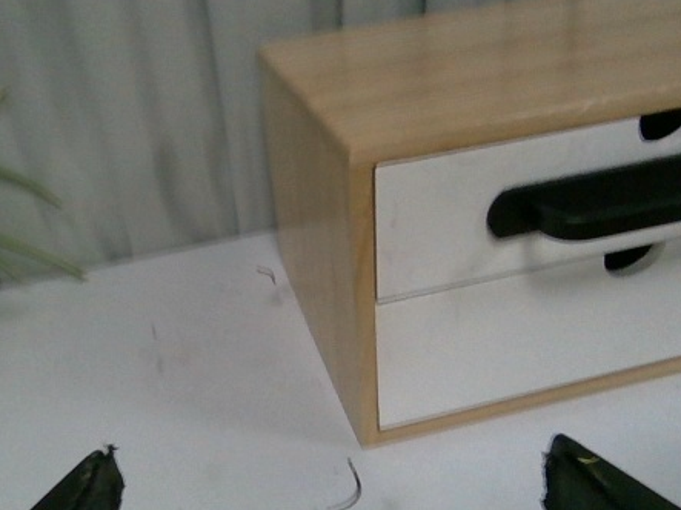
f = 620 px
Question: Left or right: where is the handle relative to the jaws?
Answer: right

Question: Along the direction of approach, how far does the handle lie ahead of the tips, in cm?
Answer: 21.4

